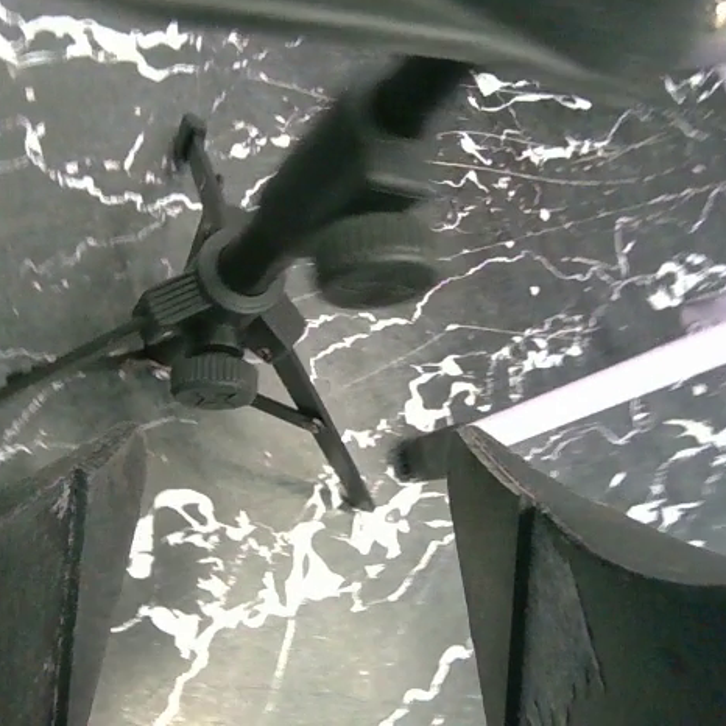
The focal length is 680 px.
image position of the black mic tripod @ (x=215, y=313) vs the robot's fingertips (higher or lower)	higher
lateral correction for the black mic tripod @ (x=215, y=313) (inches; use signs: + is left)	0.8
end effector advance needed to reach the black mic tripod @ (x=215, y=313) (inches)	1.2
